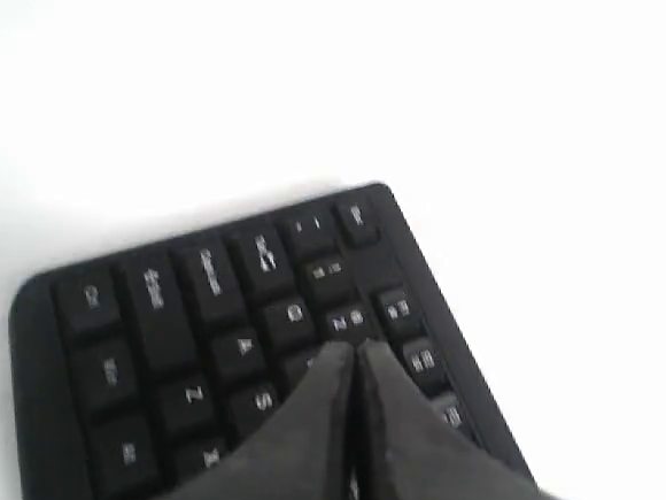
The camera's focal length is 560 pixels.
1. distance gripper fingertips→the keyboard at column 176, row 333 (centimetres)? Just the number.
8.3
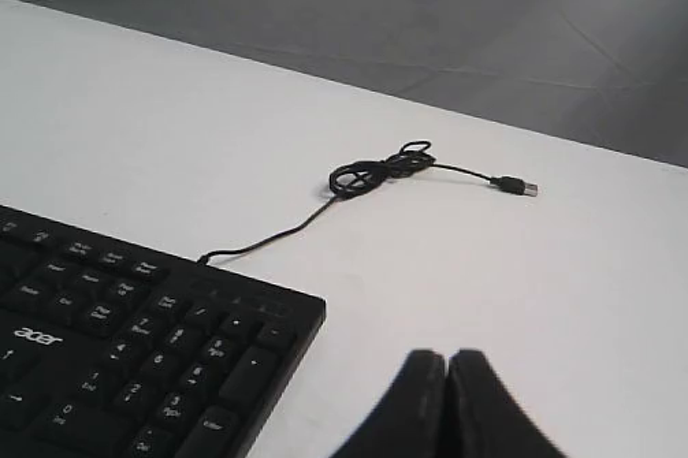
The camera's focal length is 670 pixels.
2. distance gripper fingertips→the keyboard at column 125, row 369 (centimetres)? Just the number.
21.8
